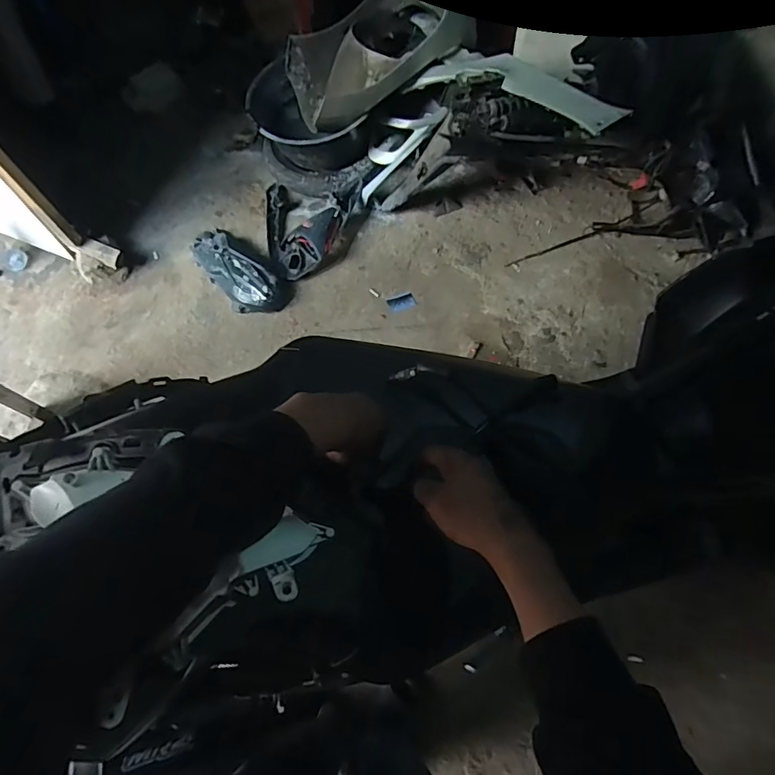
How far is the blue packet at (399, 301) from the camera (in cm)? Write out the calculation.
Edge pixels: (387, 307), (414, 298)
Physical size ≈ 9.2 cm
Apparent size = √((414 − 387)² + (307 − 298)²) = 28 px
Focal length ≈ 500 px
Distance from the camera = focal length × physical size ÷ apparent size = 500 × 9.2 ÷ 28 = 164.3 cm
